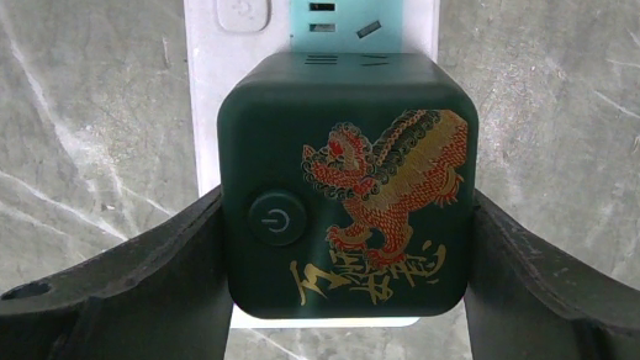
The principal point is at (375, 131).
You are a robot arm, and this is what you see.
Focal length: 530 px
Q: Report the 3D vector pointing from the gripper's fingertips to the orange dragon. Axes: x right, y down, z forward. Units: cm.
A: (0.9, -0.8, -3.6)
